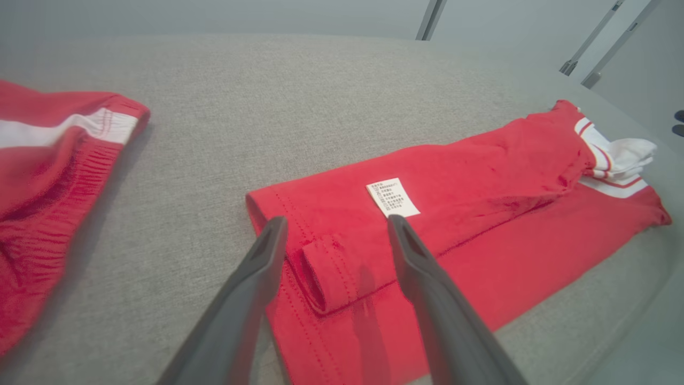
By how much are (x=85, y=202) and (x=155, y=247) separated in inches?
1.52

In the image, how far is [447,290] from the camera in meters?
0.070

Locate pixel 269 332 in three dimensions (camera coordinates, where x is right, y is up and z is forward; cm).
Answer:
(-3.4, -7.0, 12.6)

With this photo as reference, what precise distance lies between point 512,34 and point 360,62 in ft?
3.157

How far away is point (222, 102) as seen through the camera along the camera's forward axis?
0.714ft

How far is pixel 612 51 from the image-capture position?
3.512 feet

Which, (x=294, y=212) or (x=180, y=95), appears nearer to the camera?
(x=294, y=212)

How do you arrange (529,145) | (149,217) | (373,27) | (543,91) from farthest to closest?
(373,27)
(543,91)
(529,145)
(149,217)

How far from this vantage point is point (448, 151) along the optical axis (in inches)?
8.23

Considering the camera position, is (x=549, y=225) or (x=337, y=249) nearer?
(x=337, y=249)

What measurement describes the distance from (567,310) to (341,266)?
178 mm

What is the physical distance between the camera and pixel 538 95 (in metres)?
0.389

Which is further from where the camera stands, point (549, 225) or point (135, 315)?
point (549, 225)

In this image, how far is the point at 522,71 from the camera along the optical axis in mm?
460

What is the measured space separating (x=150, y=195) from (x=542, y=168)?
0.971ft

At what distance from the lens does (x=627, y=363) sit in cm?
18.1

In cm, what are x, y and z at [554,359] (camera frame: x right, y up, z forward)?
(13.8, -11.2, 16.4)

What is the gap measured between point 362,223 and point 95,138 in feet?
0.508

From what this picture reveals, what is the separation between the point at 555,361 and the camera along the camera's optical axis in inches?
6.44

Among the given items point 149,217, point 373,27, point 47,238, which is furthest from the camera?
point 373,27

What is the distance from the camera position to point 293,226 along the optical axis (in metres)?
0.140

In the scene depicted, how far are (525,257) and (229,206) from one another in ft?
0.656

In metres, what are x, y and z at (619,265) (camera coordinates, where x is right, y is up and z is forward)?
(0.246, -0.069, 0.222)
